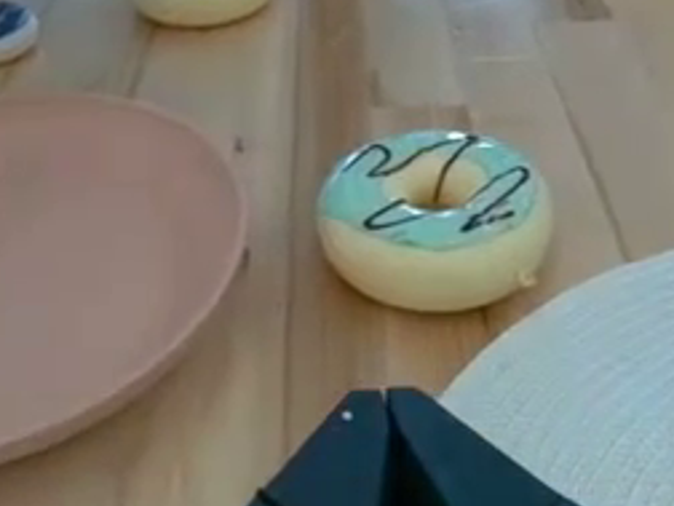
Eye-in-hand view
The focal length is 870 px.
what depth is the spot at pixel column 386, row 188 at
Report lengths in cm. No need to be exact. 31
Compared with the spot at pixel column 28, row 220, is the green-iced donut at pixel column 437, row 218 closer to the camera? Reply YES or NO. YES
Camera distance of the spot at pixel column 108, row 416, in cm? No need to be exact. 25
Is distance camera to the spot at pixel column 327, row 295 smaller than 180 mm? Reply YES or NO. NO
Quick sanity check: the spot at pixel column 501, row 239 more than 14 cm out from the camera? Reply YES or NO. YES
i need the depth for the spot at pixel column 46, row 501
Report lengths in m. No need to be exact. 0.25
